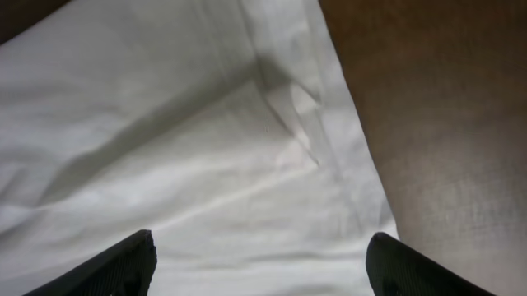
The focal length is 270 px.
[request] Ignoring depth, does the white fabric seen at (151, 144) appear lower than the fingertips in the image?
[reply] No.
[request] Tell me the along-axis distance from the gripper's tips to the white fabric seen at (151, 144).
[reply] For the fingertips to be even with the white fabric, the arm must advance 8.0 centimetres.
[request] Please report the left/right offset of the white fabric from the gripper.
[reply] In the left-right direction, the white fabric is displaced from the claw by 6.9 centimetres to the left.
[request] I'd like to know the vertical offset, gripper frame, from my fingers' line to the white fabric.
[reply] To line the gripper up with the white fabric in its own frame, it must move 0.4 centimetres up.
